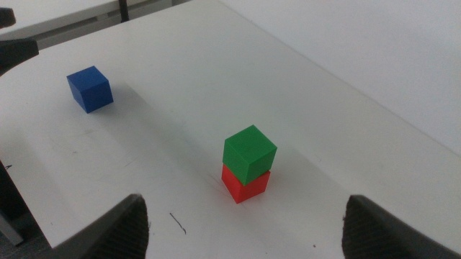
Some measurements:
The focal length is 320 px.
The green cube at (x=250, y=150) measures seven centimetres across.
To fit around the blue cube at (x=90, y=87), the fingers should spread seven centimetres.
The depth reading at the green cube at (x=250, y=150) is forty-two centimetres.
